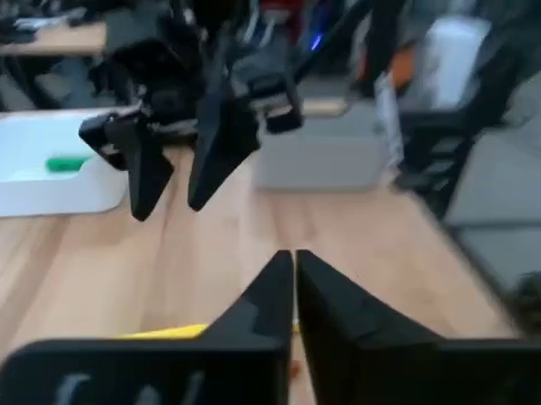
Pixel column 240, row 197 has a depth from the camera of 507 mm.
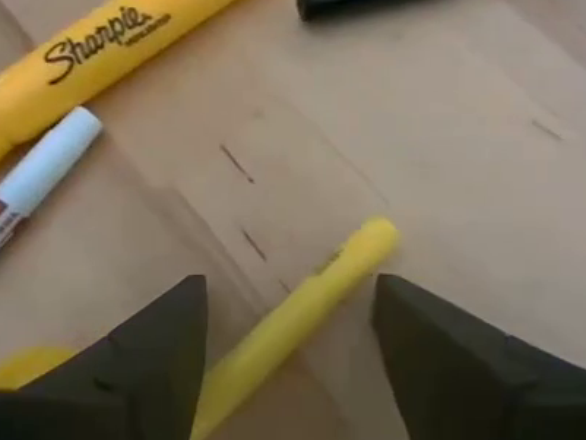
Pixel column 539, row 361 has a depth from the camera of 71 mm.
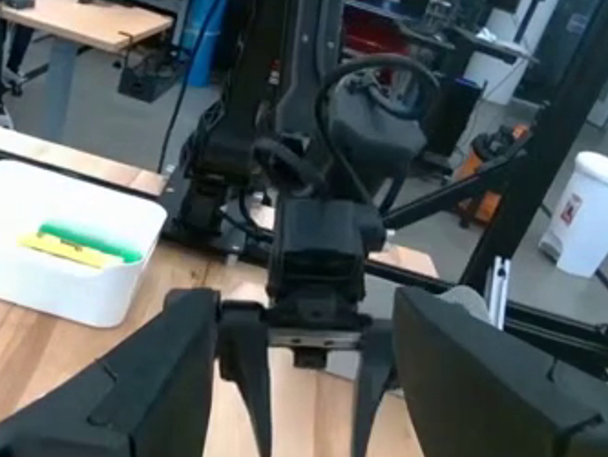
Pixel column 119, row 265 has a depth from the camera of 531 mm.
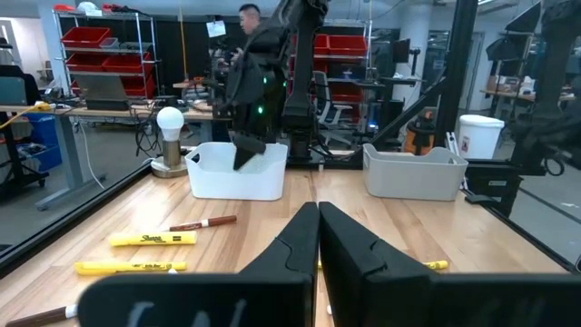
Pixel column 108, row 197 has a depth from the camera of 560 mm.
